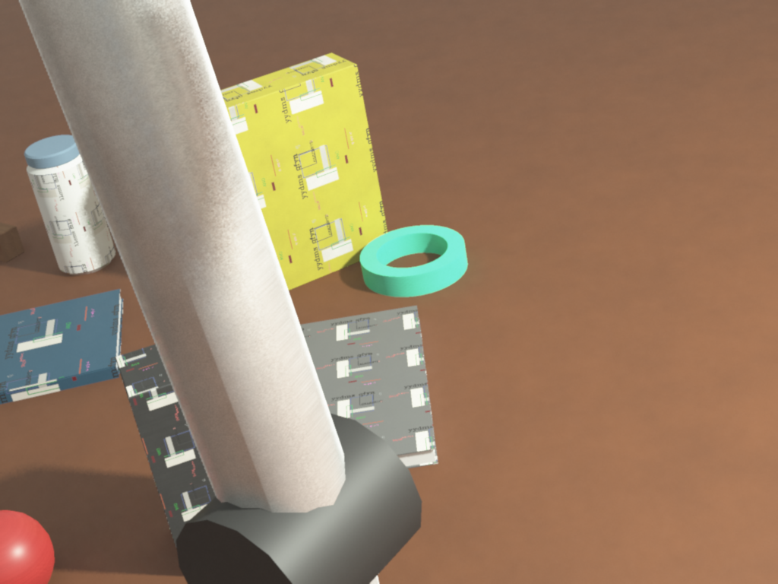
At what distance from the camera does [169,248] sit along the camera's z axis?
628mm

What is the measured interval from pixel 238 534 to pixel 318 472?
5.5cm

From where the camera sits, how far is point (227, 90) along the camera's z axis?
4.167 ft

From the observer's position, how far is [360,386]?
1122mm

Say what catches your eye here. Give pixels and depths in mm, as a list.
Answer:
- box (310,164): 1291 mm

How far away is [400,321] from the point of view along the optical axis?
1210mm

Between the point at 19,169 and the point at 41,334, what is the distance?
0.537m

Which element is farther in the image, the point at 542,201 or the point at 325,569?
the point at 542,201

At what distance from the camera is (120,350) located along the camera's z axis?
4.201 ft

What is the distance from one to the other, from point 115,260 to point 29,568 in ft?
1.936

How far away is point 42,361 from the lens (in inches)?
49.65

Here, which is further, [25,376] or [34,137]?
[34,137]

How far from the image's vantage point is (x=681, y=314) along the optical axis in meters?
1.168

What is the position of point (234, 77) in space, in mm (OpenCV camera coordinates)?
(-242, -335, 1970)

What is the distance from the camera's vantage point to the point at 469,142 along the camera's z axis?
1.597 metres

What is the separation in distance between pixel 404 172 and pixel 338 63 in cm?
28.8

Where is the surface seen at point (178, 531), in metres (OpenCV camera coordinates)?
(-0.158, 0.180, 0.943)

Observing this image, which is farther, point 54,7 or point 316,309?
point 316,309
